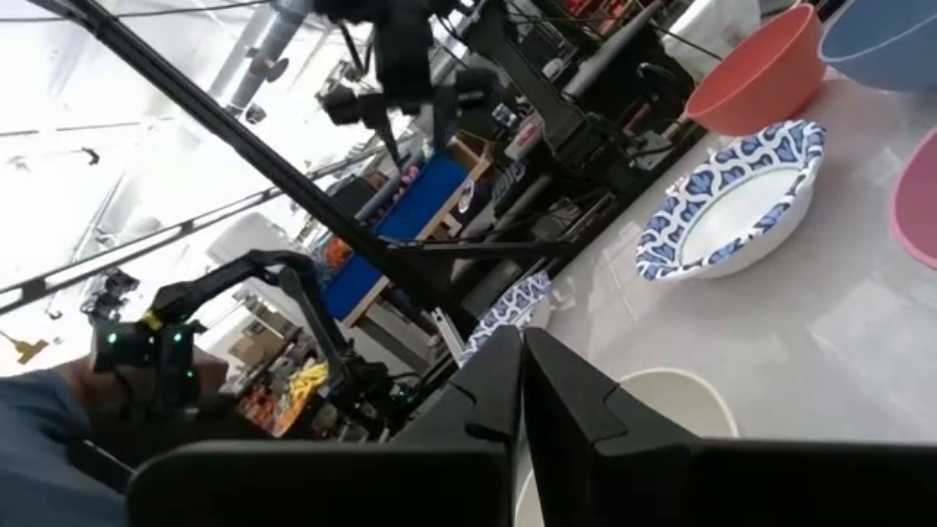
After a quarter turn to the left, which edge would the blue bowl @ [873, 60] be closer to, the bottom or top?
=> Top.
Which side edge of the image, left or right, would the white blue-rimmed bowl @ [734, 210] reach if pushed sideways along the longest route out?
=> Left.
